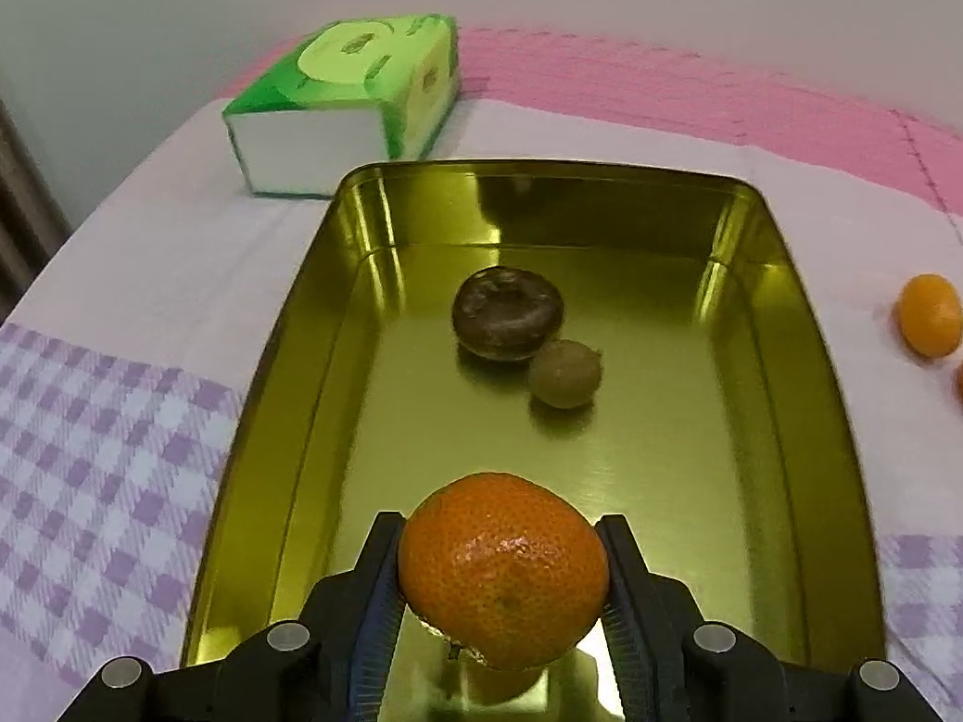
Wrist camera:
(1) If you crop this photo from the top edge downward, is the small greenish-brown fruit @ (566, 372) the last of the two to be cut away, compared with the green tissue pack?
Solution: yes
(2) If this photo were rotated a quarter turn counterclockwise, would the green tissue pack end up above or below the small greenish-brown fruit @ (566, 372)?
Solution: below
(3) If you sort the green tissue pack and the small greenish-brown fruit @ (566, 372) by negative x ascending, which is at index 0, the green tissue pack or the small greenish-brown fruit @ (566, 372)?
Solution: the small greenish-brown fruit
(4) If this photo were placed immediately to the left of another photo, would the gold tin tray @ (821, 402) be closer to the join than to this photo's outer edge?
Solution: yes
